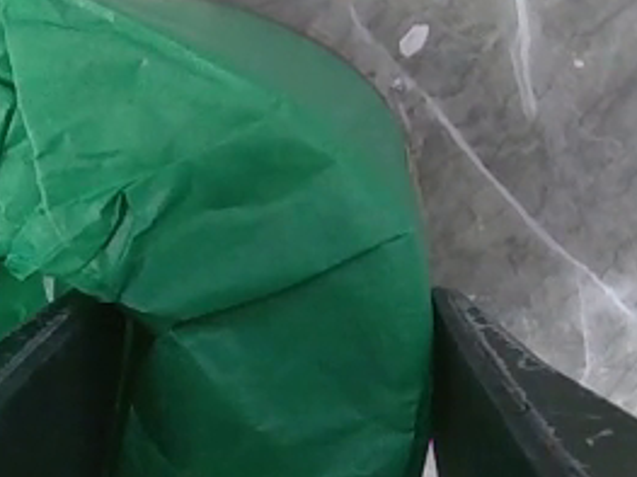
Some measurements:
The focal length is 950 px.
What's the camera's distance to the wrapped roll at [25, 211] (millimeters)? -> ~118 millimeters.
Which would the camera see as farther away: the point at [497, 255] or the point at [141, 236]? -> The point at [497, 255].
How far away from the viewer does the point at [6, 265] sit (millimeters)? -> ~122 millimeters.
